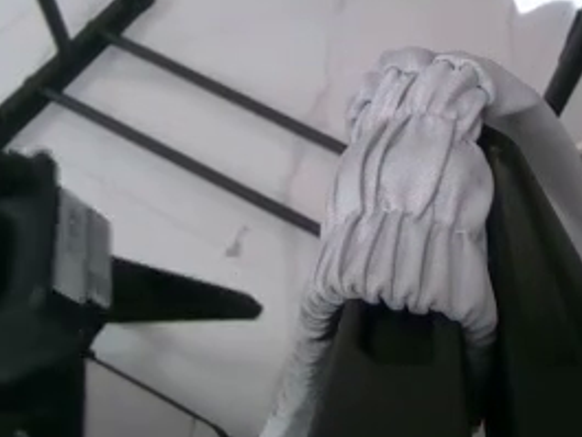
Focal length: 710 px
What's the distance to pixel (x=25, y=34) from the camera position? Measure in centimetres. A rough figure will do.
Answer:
127
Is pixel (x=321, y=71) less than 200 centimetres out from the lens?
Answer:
Yes
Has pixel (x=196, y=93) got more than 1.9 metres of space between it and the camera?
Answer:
No
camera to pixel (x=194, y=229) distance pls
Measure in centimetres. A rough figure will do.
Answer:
109
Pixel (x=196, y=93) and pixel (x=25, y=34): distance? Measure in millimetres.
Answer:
327
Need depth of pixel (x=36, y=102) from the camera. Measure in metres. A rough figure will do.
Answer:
1.17
